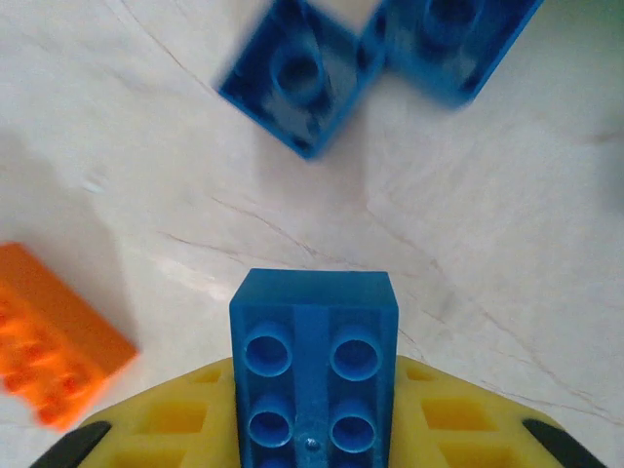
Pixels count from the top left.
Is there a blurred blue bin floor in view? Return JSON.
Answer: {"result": false}
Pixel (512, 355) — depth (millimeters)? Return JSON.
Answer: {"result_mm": 122}
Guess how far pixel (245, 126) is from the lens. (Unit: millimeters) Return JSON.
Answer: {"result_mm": 123}
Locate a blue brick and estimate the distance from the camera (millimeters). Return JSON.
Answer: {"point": [314, 331], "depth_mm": 67}
